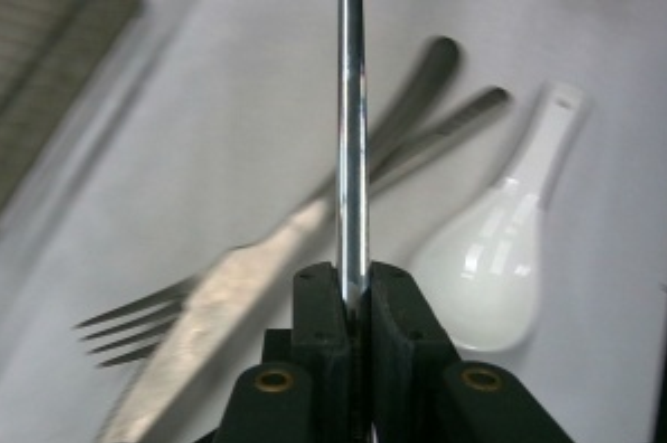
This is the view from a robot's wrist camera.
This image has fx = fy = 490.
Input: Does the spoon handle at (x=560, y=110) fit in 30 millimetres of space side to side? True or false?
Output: true
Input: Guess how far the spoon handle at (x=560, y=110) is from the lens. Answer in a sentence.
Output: By my estimate, the spoon handle at (x=560, y=110) is 190 millimetres from the camera.
